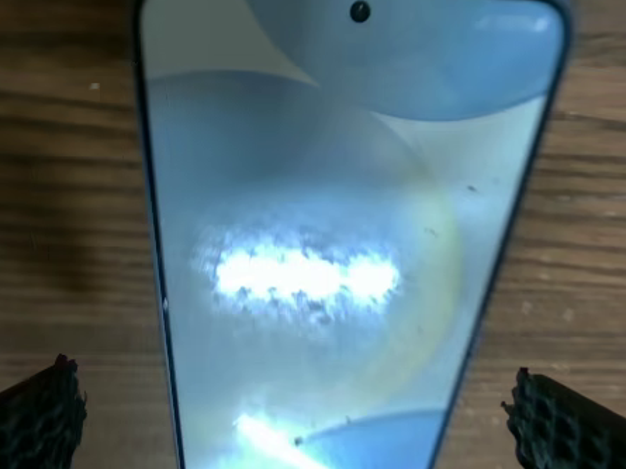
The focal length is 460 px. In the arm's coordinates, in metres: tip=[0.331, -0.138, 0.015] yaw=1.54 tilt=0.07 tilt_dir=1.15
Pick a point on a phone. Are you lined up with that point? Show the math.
Phone: pixel (345, 95)
Where the gripper would land: (291, 320)
Error right in the image ≈ 0.010 m
Error up in the image ≈ 0.056 m
Image right, in the arm's axes = (cos(yaw), sin(yaw)) = (cos(1.54), sin(1.54)) = (0.031, 1.000)
Image up, in the arm's axes = (-sin(yaw), cos(yaw)) = (-1.000, 0.031)
Move = error right × image right + error up × image up = 0.010 × (0.031, 1.000) + 0.056 × (-1.000, 0.031) = (-0.056, 0.012) m
Goal = tip + move = (0.331, -0.138) + (-0.056, 0.012) = (0.275, -0.126) m
Length of the move = √((-0.056)² + 0.012²) = 0.057 m
Lined up (within 0.02 m)? 0.057 ≥ 0.02, so no
